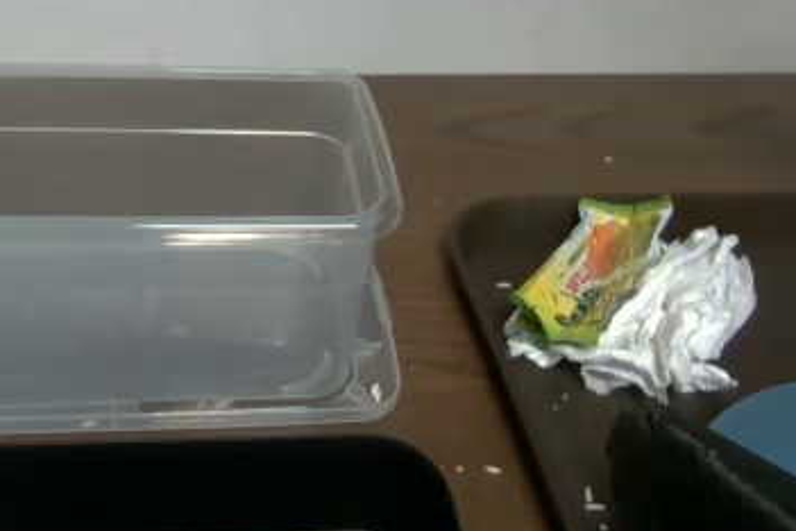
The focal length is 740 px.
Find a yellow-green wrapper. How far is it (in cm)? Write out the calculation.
Position in the image: (588, 262)
Opposite edges: (565, 240), (632, 287)
Span in pixels = √((632 − 565)² + (287 − 240)²) = 82 px
True span ≈ 3.8 cm
Depth = focal length × true span / span in pixels = 740 × 3.8 / 82 = 34.3 cm
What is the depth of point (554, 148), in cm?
51.2
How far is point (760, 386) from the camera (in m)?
0.32
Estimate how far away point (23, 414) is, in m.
0.30
